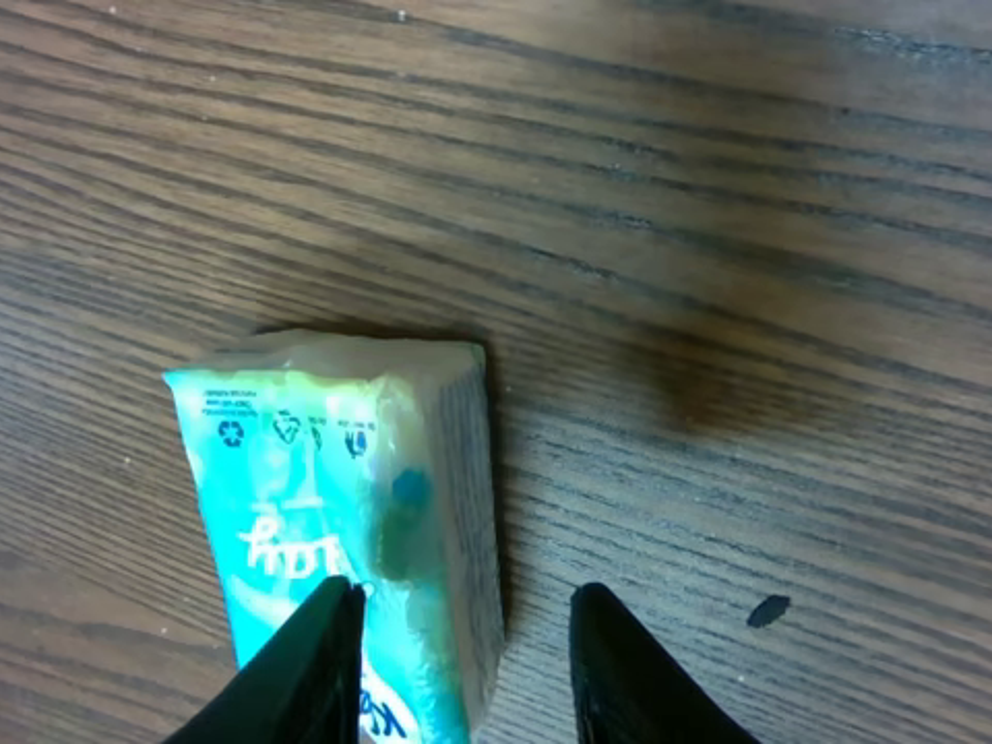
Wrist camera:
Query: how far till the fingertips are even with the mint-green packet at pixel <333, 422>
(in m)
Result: 0.018 meters.
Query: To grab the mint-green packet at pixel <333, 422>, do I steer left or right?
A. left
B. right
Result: A
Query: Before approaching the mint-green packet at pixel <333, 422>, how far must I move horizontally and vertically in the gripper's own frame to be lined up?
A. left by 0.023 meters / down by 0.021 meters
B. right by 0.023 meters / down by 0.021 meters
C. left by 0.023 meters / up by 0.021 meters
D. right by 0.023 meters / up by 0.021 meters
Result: C
